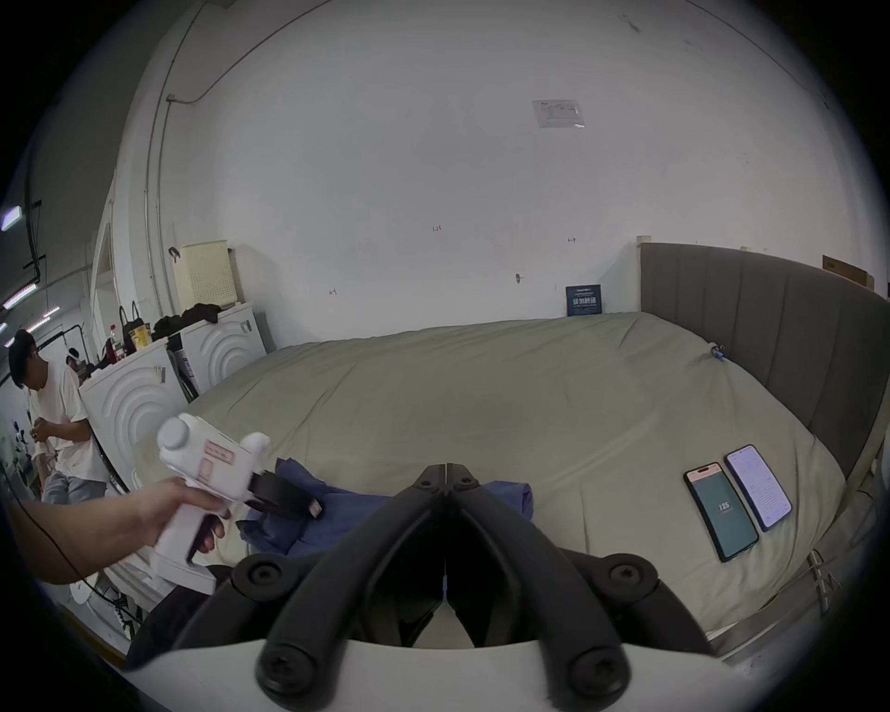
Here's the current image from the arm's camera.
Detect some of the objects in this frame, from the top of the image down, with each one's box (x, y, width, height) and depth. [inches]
dark blue box: [566, 285, 36, 31], 44.5 in
blue folded cloth: [239, 459, 294, 98], 12.5 in

